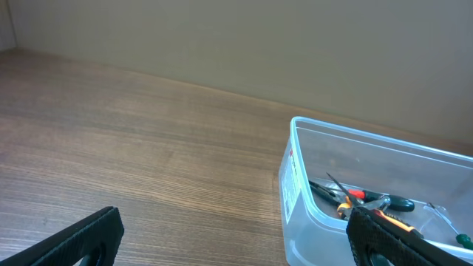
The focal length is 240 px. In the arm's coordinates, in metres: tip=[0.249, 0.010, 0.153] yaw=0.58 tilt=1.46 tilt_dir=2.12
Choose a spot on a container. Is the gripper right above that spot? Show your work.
Container: pixel (375, 162)
Where the gripper would land: below the image
Error right in the image: about 0.237 m
Error up in the image: about 0.215 m
Image right, in the arm's axes = (cos(yaw), sin(yaw)) = (cos(0.58), sin(0.58)) = (0.836, 0.548)
Image up, in the arm's axes = (-sin(yaw), cos(yaw)) = (-0.548, 0.836)
Move = error right * image right + error up * image up = 0.237 * (0.836, 0.548) + 0.215 * (-0.548, 0.836) = (0.080, 0.310) m
Goal = tip + move = (0.249, 0.010) + (0.080, 0.310) = (0.329, 0.320) m
Length of the move = sqrt(0.080^2 + 0.310^2) = 0.320 m
Lined up (within 0.02 m)? 0.320 >= 0.02, so no
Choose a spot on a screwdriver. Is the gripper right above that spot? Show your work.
Screwdriver: pixel (460, 236)
Where the gripper would land: below the image
Error right in the image: about 0.359 m
Error up in the image: about 0.143 m
Image right, in the arm's axes = (cos(yaw), sin(yaw)) = (cos(0.58), sin(0.58)) = (0.836, 0.548)
Image up, in the arm's axes = (-sin(yaw), cos(yaw)) = (-0.548, 0.836)
Move = error right * image right + error up * image up = 0.359 * (0.836, 0.548) + 0.143 * (-0.548, 0.836) = (0.222, 0.316) m
Goal = tip + move = (0.249, 0.010) + (0.222, 0.316) = (0.471, 0.326) m
Length of the move = sqrt(0.222^2 + 0.316^2) = 0.386 m
Lined up (within 0.02 m)? 0.386 >= 0.02, so no
